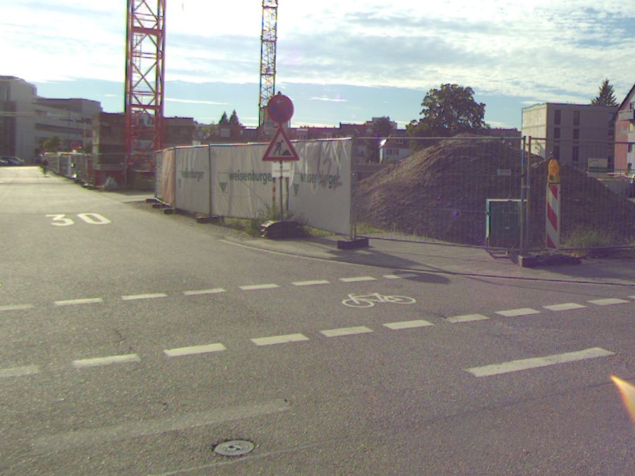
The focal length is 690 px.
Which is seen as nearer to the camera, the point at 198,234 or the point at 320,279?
the point at 320,279

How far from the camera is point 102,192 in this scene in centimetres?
3324

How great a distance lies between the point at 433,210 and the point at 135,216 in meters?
7.83

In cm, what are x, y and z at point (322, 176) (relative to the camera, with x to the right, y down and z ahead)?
(12, -119, 1382)

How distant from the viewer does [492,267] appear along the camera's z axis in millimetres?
10335

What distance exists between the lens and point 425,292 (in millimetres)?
8382

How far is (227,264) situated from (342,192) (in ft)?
10.7

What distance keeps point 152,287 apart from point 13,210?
579 inches

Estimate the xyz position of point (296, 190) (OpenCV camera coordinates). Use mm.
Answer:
(-419, -1002, 15140)

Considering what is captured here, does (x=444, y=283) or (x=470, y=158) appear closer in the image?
(x=444, y=283)

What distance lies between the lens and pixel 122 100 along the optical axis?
146 feet

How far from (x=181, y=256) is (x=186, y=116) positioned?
3330cm

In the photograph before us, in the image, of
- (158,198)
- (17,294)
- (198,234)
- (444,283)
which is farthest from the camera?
(158,198)

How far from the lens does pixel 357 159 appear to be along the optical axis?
12.9 metres

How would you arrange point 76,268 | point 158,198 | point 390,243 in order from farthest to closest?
point 158,198, point 390,243, point 76,268

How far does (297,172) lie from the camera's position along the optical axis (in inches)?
594

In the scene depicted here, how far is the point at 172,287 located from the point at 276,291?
1.29 meters

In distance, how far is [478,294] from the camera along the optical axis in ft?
26.7

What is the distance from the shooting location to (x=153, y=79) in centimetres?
4512

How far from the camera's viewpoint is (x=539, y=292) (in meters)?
8.36

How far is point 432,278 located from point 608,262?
10.8 feet

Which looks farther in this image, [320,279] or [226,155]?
[226,155]

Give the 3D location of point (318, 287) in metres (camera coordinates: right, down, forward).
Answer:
(0.04, 0.60, 8.92)
